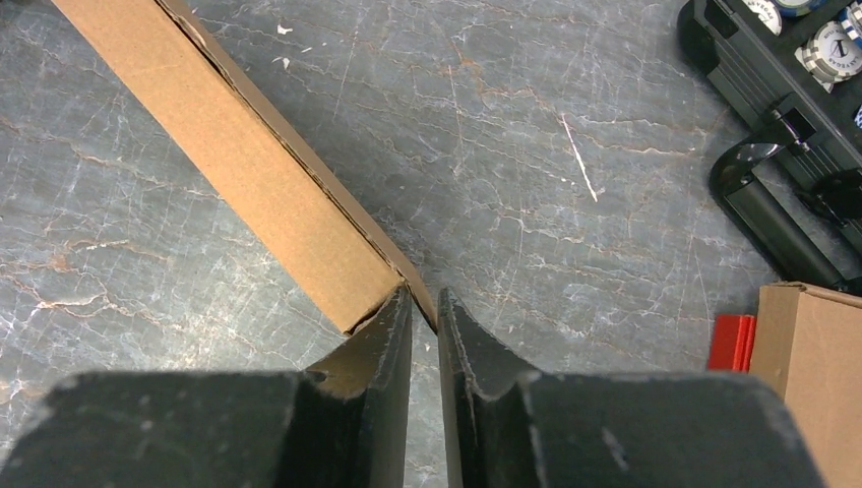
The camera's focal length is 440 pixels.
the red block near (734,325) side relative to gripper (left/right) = right
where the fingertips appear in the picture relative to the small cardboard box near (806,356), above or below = above
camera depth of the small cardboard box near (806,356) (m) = 0.254
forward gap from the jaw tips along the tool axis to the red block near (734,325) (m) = 0.059
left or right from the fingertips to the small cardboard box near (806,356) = right
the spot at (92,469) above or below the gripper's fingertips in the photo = below
